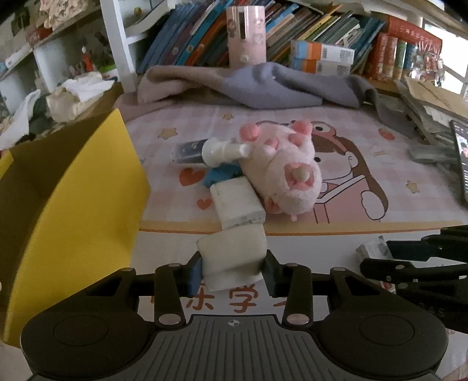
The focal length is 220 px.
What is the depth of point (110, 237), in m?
0.171
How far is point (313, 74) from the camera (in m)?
0.378
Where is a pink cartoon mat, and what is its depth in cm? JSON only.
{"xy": [366, 164], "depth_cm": 27.7}
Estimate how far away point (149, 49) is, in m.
0.450
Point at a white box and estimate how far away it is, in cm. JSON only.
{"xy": [237, 202], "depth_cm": 21.3}
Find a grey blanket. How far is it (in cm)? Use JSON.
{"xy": [263, 85], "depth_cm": 35.5}
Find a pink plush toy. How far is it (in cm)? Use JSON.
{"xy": [282, 170], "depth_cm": 18.9}
